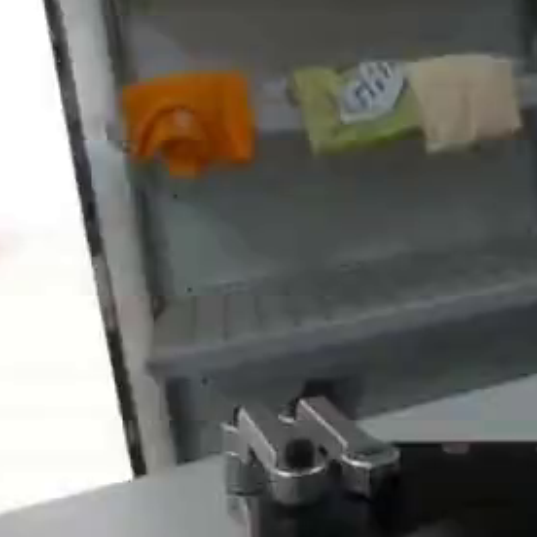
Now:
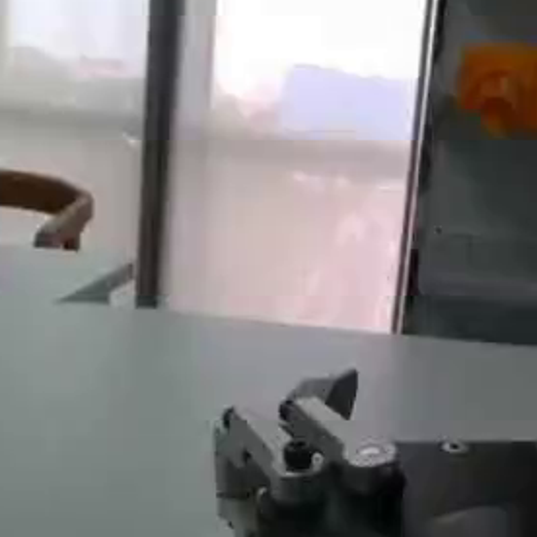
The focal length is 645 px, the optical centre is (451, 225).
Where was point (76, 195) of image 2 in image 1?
out of view
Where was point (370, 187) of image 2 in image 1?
hidden
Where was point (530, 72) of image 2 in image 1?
[210, 99]
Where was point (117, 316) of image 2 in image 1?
out of view
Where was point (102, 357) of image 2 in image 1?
out of view
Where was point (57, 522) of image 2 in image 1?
out of view
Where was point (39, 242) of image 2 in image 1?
out of view
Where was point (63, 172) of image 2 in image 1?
out of view
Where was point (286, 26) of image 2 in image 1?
out of view
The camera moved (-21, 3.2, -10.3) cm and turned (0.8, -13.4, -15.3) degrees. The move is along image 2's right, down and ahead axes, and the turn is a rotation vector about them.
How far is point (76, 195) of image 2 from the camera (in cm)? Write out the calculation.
In image 1: out of view, so can't triangulate
Estimated depth ≈ 150.2 cm
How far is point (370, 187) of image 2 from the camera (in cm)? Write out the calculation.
In image 1: hidden, so can't triangulate
Estimated depth ≈ 171.9 cm
